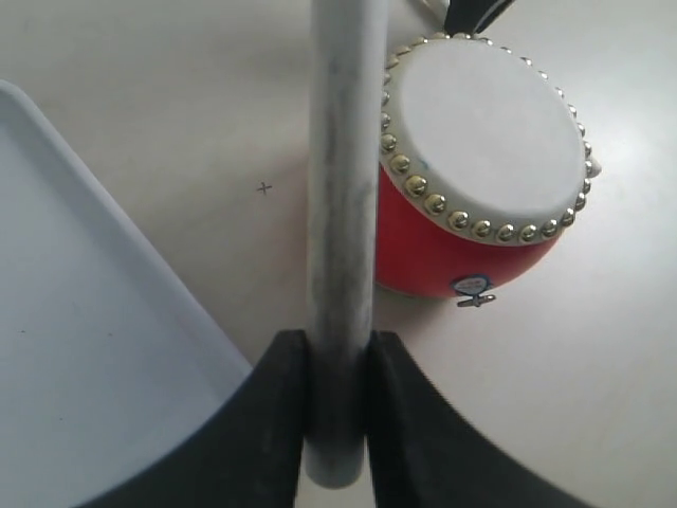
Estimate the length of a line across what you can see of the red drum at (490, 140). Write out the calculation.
Real span ≈ 13.8 cm
Edges: (483, 303), (495, 45)
Apparent span = √((495 − 483)² + (303 − 45)²) = 258 px
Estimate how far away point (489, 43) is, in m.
0.28
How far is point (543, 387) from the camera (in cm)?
32.3
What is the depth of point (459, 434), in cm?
7.7
